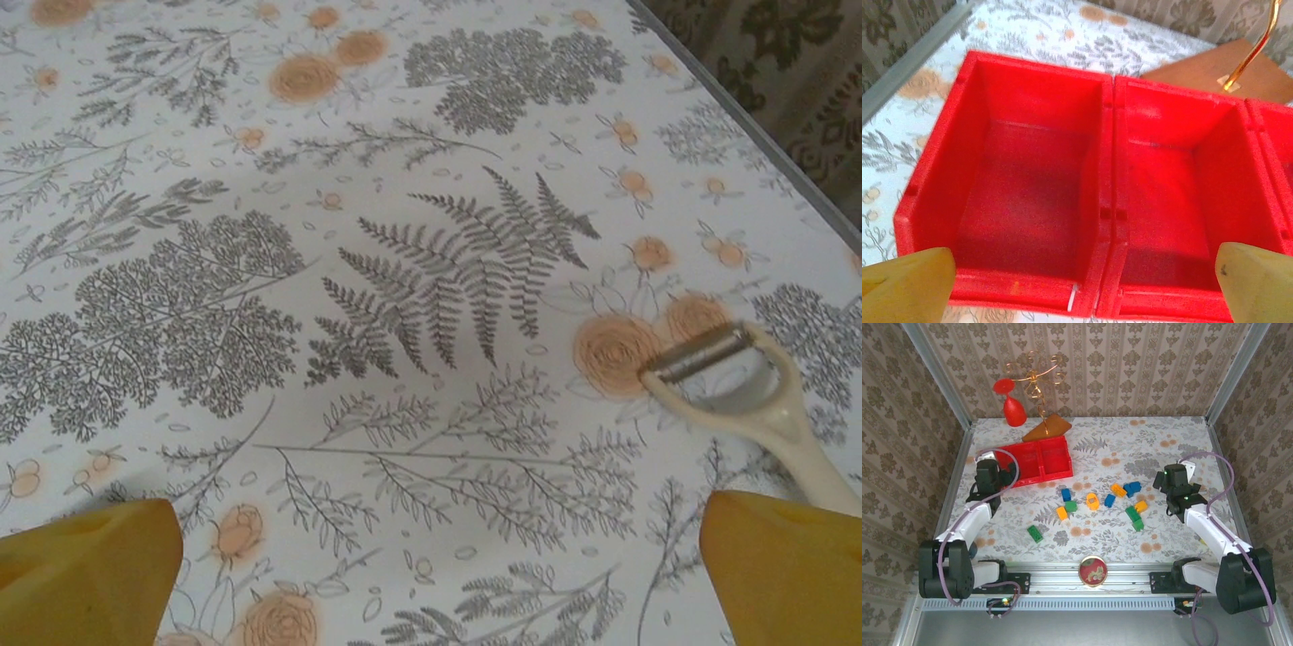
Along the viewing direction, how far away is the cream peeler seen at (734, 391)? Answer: Around 225 millimetres
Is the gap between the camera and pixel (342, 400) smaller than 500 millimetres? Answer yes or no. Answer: Yes
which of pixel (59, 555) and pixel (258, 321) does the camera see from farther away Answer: Pixel (258, 321)
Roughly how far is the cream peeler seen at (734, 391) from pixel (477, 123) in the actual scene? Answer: Around 189 millimetres
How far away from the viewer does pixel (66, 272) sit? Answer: Around 256 millimetres
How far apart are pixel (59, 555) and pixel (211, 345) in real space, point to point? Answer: Around 178 millimetres
